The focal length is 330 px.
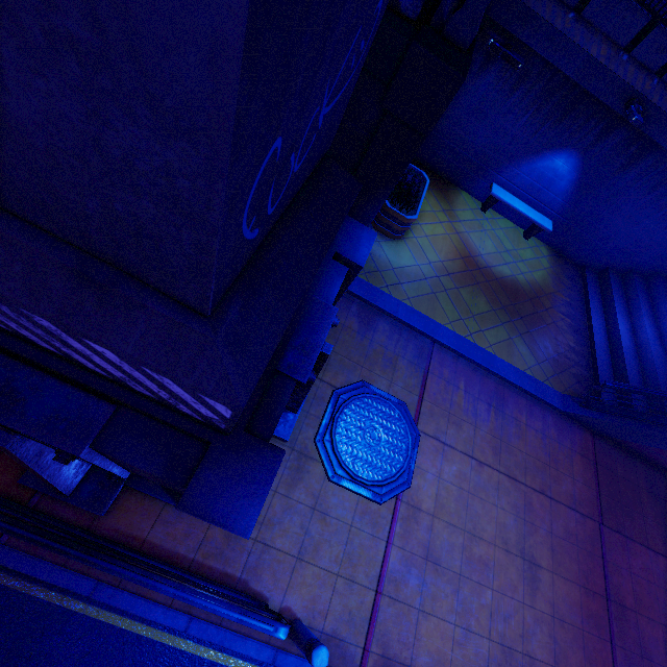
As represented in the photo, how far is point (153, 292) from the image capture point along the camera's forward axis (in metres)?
1.86

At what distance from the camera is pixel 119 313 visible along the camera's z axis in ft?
6.23

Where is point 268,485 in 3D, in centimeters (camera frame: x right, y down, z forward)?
(-56, 130, 286)

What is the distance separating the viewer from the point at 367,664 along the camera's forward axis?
479 centimetres

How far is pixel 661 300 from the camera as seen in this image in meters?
10.8

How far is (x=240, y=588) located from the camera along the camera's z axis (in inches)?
183

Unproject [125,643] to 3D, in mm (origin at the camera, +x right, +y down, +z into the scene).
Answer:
(-2584, 3853, 4145)

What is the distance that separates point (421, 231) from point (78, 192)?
30.3 feet

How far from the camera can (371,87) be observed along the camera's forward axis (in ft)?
15.0

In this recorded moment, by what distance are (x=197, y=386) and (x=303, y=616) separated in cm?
461

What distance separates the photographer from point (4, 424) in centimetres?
249

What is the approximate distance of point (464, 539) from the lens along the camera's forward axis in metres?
6.14

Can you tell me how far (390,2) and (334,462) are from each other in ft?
22.1

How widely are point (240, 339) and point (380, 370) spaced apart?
530 cm

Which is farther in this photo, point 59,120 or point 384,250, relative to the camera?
point 384,250

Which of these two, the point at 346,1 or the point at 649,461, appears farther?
the point at 649,461

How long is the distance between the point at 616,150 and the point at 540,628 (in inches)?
456

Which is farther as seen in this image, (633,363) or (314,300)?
(633,363)

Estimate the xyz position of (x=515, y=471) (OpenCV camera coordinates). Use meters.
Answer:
(3.94, 3.00, 7.23)

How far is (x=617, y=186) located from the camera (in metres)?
9.85

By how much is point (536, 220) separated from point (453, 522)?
9.61m

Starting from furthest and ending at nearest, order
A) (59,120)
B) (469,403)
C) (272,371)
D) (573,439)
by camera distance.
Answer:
(573,439), (469,403), (272,371), (59,120)

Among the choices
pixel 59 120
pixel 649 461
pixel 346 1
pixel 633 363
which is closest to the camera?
pixel 59 120
